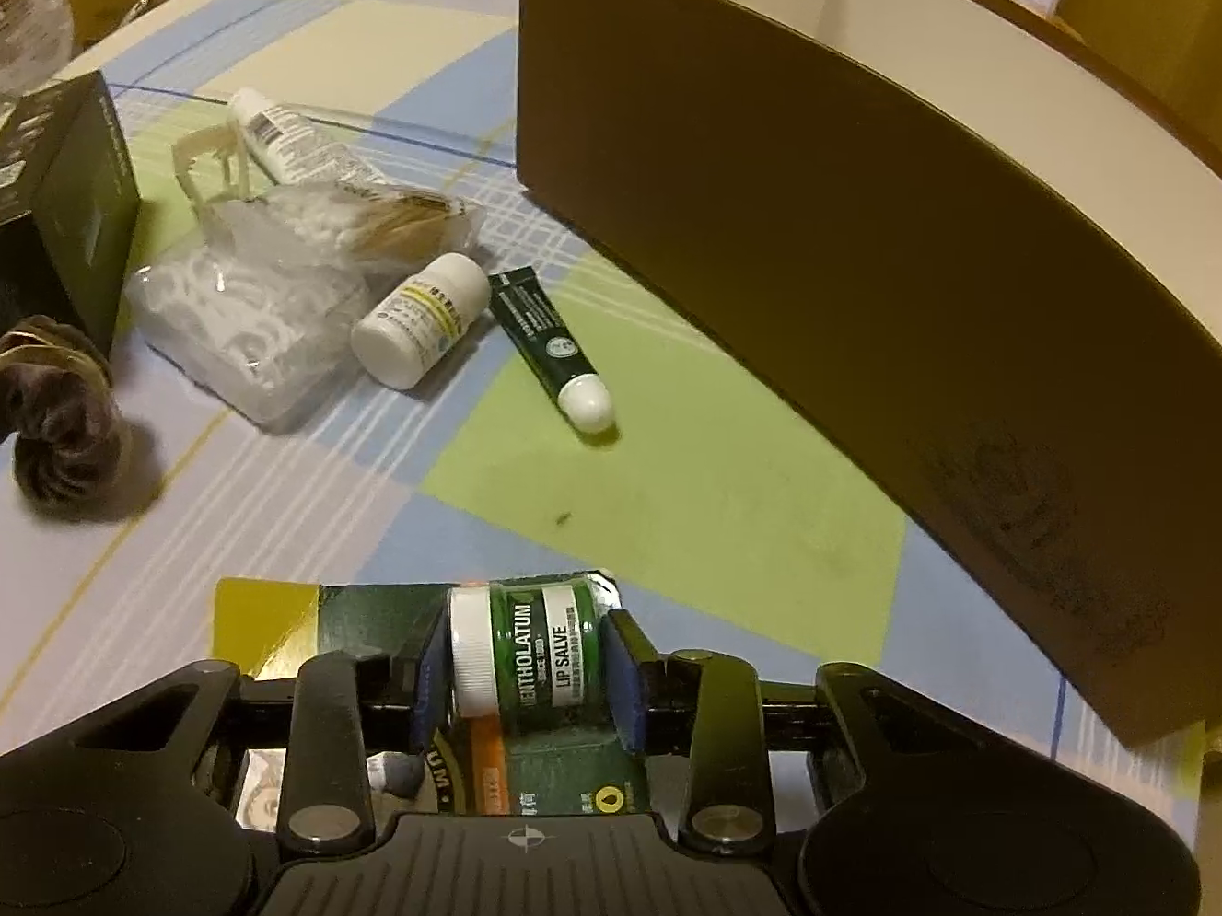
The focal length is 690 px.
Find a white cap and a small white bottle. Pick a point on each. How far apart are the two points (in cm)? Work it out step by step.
White cap: at (585, 401), depth ≈ 20.5 cm
Small white bottle: at (426, 314), depth ≈ 21.0 cm
Offset across the image ≈ 5.6 cm
Depth offset = 21.0 − 20.5 = 0.5 cm
Distance = √(offset across the image² + depth offset²) = √(5.6² + 0.5²) = 5.6 cm
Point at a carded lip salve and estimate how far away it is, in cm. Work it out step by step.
Pixel: (524, 647)
Edges: (519, 585), (532, 729)
Apparent span = √((532 − 519)² + (729 − 585)²) = 145 px
Actual span ≈ 2.9 cm
Distance = focal length × actual span / apparent span = 690 × 2.9 / 145 = 13.8 cm
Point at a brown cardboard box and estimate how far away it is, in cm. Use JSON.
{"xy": [974, 252], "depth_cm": 13.5}
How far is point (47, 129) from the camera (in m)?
0.19
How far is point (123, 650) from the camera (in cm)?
16.5
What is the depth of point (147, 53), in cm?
40.0
